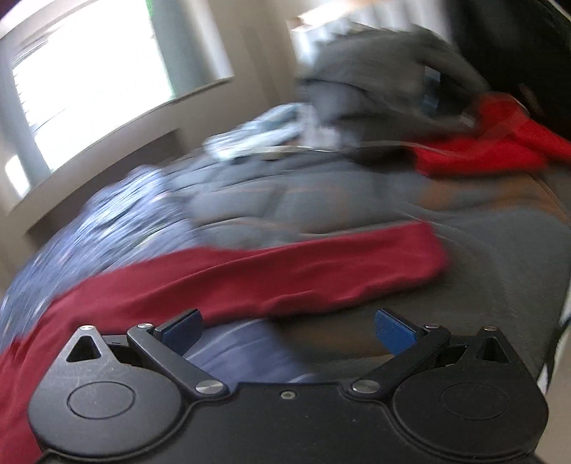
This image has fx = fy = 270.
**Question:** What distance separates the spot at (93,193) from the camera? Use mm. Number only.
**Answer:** 1479

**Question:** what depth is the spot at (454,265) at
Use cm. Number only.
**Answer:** 22.7

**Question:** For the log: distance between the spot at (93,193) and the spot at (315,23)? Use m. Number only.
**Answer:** 1.798

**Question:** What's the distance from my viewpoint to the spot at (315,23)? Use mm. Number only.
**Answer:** 1103

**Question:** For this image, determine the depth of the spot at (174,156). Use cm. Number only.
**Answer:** 169.4

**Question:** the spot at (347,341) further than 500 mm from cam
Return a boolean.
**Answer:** false

